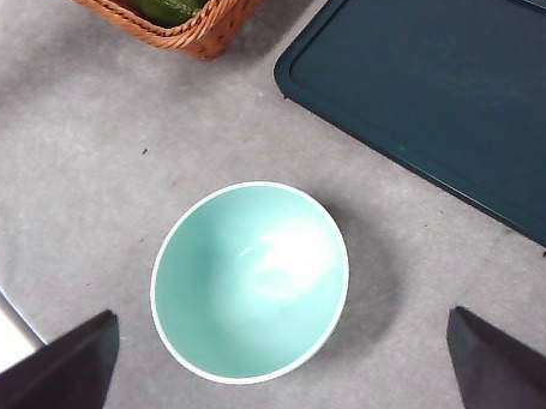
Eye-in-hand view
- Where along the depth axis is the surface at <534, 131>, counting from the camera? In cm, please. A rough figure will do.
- approx. 36 centimeters
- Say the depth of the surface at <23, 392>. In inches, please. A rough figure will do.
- approx. 3 inches
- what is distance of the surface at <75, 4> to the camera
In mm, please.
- approx. 535 millimeters
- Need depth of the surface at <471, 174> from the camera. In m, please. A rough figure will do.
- approx. 0.36 meters
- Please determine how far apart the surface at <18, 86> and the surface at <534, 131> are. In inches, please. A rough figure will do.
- approx. 17 inches
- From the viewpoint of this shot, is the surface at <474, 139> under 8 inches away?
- no
